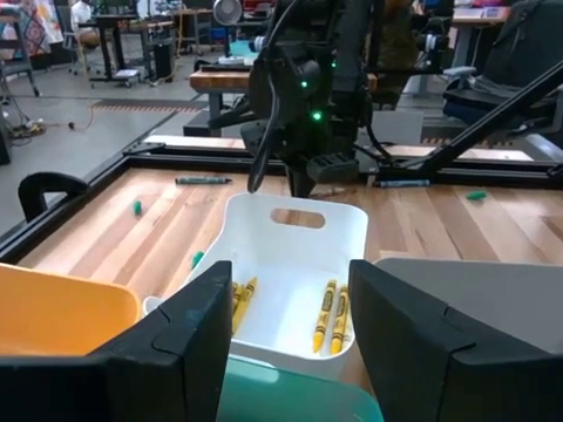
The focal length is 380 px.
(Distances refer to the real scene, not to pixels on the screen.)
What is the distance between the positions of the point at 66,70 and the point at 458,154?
6522 mm

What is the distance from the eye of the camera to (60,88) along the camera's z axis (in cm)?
499.1

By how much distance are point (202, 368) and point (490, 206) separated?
58.4cm

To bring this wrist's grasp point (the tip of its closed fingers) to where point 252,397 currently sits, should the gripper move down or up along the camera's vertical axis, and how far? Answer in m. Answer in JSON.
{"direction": "down", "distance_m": 0.101}

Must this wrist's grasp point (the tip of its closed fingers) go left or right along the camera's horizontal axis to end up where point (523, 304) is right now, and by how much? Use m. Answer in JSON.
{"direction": "right", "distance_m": 0.185}

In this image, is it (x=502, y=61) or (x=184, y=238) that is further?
(x=502, y=61)

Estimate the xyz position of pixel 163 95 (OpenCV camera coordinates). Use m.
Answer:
(-1.501, -1.465, 4.742)

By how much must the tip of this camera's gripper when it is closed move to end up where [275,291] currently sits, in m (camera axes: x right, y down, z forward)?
(-0.011, 0.061, 0.275)

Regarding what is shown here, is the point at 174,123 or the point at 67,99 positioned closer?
the point at 174,123

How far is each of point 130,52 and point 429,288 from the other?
6.081 meters

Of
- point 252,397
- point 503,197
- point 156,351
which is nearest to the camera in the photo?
point 156,351

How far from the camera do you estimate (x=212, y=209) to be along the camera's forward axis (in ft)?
1.765

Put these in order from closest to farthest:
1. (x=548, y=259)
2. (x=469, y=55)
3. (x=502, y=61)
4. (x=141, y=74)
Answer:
(x=548, y=259)
(x=502, y=61)
(x=469, y=55)
(x=141, y=74)

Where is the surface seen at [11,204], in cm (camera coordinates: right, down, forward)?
(-173.9, -4.1, 232.3)

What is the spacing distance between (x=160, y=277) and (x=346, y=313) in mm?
198

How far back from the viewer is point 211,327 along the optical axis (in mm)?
73

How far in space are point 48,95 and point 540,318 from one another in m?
5.873

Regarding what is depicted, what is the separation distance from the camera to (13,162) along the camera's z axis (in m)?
2.938

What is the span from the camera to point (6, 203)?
232.2 cm

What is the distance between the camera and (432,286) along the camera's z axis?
0.303 metres

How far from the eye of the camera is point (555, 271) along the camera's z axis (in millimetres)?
295

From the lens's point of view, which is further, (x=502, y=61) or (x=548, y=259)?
(x=502, y=61)

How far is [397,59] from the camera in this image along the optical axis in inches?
66.59

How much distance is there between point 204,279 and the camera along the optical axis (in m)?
0.089

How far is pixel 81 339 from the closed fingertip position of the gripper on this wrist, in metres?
0.255

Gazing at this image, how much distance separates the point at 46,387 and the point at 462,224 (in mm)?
547

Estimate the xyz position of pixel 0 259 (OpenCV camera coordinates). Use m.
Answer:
(-0.308, 0.053, 0.395)
